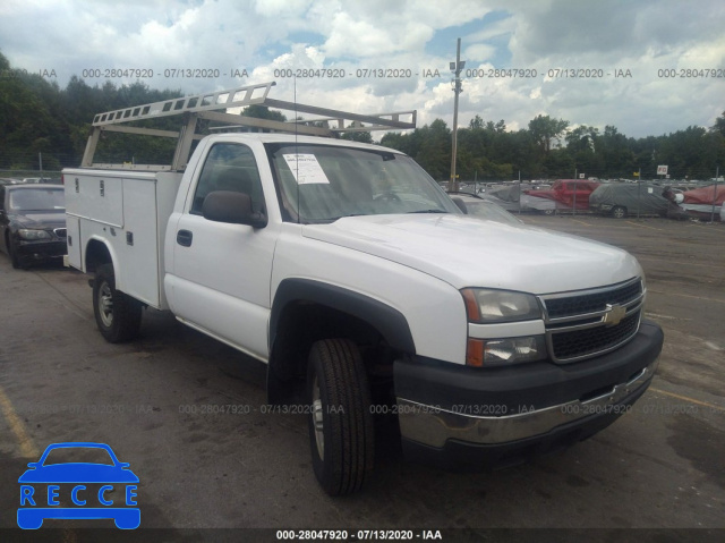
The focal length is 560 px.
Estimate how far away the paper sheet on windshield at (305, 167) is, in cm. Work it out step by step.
Edges: (282, 154), (329, 183)
True size: about 36.9 cm
Size in the image = sqrt((329 - 282)^2 + (183 - 154)^2) = 55 px
Distance = focal length * true size / size in the image = 560 * 36.9 / 55 = 375.7 cm
